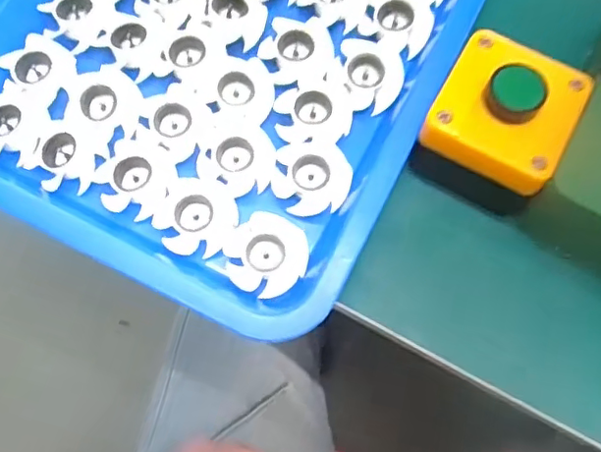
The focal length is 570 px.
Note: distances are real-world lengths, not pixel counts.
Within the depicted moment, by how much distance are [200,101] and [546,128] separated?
19.1 centimetres

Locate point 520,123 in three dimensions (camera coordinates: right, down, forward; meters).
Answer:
(0.110, -0.051, 0.285)

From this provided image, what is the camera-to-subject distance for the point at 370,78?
34.4 cm

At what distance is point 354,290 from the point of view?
321 mm

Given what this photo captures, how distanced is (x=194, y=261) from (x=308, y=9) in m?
0.174

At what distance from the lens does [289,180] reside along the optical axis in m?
0.319

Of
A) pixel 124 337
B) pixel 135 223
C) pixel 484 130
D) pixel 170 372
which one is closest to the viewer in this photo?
pixel 484 130

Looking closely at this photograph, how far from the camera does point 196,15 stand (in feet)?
1.148

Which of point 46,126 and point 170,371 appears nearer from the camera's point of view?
point 46,126

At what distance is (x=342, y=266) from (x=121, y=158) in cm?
14.2

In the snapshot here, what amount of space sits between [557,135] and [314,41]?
0.491ft

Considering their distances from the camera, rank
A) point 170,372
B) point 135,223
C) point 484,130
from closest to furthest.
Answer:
point 484,130
point 135,223
point 170,372

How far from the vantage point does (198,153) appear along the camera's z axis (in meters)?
0.333

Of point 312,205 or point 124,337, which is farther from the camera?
point 124,337

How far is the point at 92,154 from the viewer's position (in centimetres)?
32.9

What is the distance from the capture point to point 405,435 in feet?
1.881

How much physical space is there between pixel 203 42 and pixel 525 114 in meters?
0.189

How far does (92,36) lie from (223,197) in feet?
0.430

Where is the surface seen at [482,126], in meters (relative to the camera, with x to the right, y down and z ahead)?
(0.092, -0.050, 0.286)

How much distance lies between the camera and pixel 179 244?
31.8cm

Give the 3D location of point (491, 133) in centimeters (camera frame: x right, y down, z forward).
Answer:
(9.6, -4.6, 28.5)

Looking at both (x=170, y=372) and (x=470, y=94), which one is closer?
(x=470, y=94)

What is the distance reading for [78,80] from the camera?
343mm
